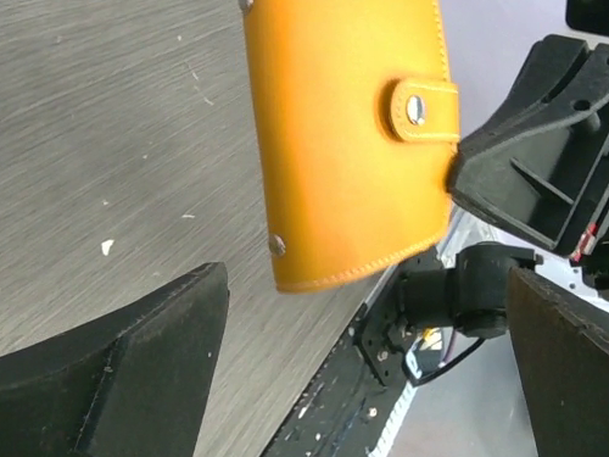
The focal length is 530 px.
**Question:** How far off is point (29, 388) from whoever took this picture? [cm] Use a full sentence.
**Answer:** The distance from the camera to point (29, 388) is 6.9 centimeters.

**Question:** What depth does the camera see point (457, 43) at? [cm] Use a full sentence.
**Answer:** From where the picture was taken, point (457, 43) is about 68.0 centimeters away.

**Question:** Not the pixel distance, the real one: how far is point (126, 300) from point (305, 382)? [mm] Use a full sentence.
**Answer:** The distance of point (126, 300) from point (305, 382) is about 176 millimeters.

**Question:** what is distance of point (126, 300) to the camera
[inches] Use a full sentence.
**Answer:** The estimated depth of point (126, 300) from the camera is 13.7 inches.

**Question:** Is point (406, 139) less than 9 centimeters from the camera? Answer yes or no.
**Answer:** No.

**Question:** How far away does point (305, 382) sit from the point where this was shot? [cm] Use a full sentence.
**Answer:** From the viewpoint of this photo, point (305, 382) is 45.3 centimeters away.

